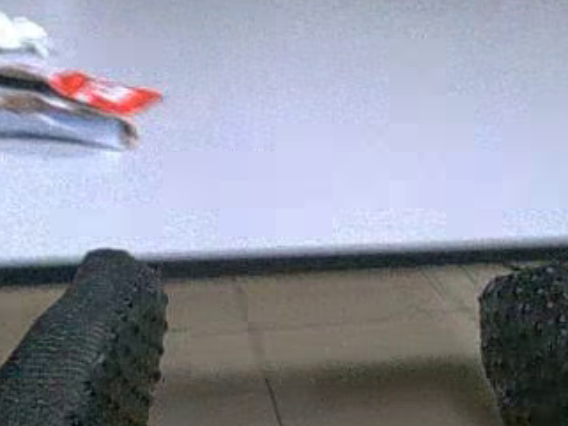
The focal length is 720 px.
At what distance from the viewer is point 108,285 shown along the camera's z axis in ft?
0.295

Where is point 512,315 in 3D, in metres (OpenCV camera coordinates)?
(0.031, 0.014, 0.098)

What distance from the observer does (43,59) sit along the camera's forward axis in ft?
2.133

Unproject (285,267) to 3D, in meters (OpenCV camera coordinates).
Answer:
(0.000, 0.030, 0.387)

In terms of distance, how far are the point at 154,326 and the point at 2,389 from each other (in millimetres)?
30

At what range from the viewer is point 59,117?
494mm

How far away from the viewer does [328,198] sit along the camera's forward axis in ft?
1.440

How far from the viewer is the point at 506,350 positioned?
9.9 centimetres

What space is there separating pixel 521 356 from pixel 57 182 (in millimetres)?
392

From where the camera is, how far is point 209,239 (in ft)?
1.288

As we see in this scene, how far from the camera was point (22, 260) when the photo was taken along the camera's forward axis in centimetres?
36.7

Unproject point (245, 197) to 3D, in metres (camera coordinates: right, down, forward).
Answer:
(-0.024, -0.009, 0.437)

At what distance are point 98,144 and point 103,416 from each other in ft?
1.460

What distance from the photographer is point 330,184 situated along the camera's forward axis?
17.93 inches

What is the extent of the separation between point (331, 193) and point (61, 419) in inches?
15.19

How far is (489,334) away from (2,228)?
13.50 inches

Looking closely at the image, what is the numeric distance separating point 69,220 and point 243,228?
99 millimetres

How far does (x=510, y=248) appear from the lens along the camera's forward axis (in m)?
0.400
